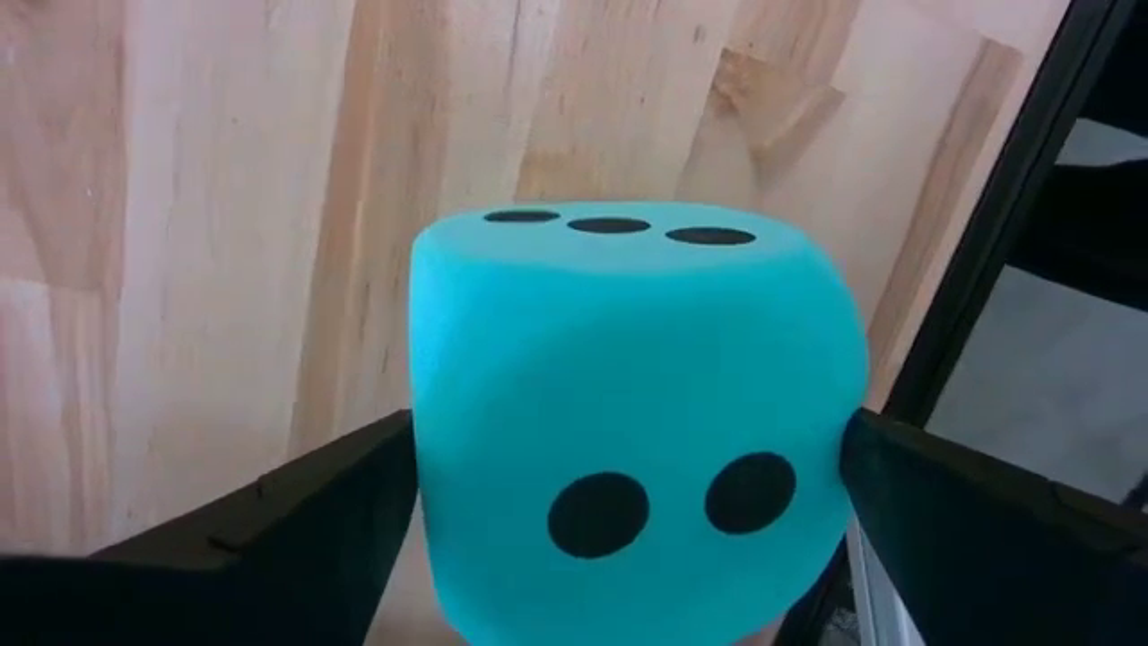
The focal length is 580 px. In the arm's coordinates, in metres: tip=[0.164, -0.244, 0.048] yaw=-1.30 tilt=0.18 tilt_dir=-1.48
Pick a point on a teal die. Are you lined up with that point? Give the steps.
Teal die: at (619, 341)
Spot straight below the gripper: (633, 429)
Offset right in the picture ≈ -0.008 m
Offset up in the picture ≈ 0.027 m
Picture right, in the arm's axes = (cos(yaw), sin(yaw)) = (cos(-1.30), sin(-1.30)) = (0.267, -0.964)
Picture up, in the arm's axes = (-sin(yaw), cos(yaw)) = (0.964, 0.267)
Move = offset right × picture right + offset up × picture up = -0.008 × (0.267, -0.964) + 0.027 × (0.964, 0.267) = (0.024, 0.015) m
Target = tip + move = (0.164, -0.244) + (0.024, 0.015) = (0.188, -0.229) m
Length of the move = √(0.024² + 0.015²) = 0.028 m
Lined up (within 0.02 m)? 0.028 ≥ 0.02, so no
